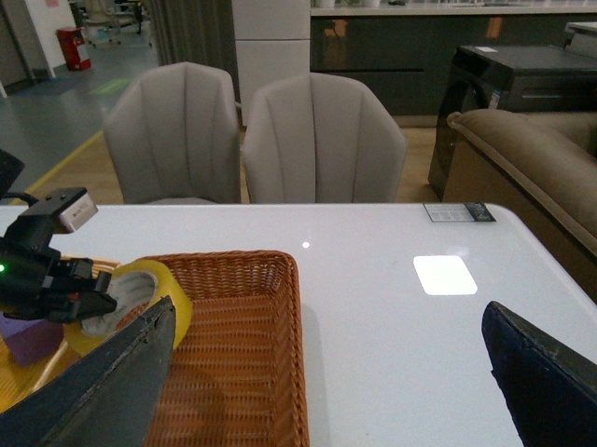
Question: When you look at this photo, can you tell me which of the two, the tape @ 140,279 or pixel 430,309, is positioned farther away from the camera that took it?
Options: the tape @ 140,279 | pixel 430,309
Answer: pixel 430,309

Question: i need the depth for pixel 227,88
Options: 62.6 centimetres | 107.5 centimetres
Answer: 107.5 centimetres

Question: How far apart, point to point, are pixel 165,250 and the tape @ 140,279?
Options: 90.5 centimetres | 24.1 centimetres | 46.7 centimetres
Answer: 24.1 centimetres

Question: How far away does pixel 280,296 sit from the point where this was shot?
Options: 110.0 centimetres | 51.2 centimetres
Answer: 51.2 centimetres

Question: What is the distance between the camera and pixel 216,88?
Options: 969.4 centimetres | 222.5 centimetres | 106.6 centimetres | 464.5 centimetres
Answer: 106.6 centimetres

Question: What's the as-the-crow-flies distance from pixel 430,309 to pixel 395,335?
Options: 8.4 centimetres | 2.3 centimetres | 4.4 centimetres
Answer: 8.4 centimetres

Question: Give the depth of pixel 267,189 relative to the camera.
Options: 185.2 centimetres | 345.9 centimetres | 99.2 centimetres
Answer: 99.2 centimetres

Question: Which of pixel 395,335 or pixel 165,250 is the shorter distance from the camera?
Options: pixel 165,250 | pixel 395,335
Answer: pixel 395,335

